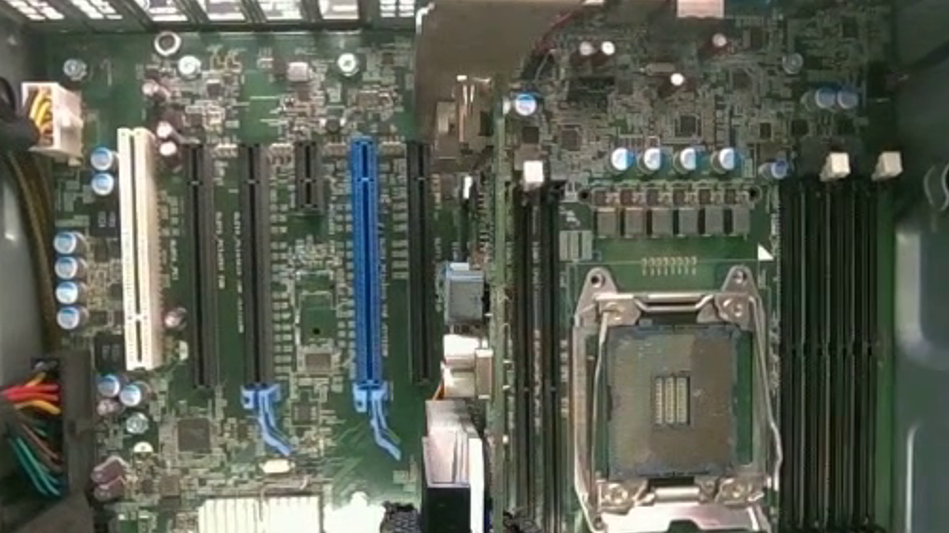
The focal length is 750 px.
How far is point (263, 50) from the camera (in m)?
0.276
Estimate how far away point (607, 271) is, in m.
0.285
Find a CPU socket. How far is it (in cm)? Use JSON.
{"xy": [670, 365], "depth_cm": 28.6}
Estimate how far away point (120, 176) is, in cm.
27.1
